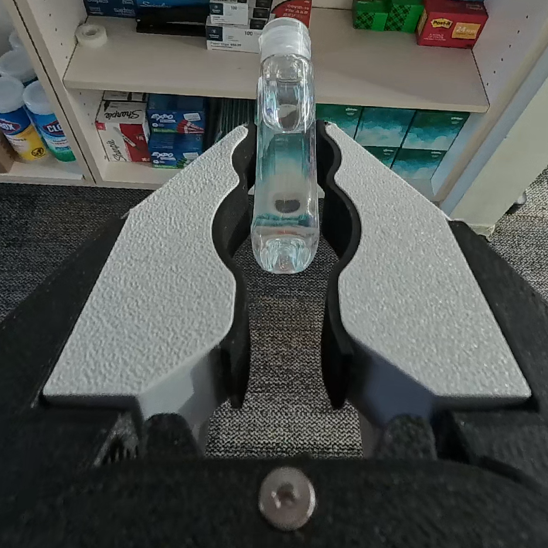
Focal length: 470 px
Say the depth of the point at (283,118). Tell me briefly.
126 mm from the camera.
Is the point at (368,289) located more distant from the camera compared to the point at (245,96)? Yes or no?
no
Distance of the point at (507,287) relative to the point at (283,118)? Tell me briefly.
~74 mm
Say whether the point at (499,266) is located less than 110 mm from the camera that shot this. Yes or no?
yes
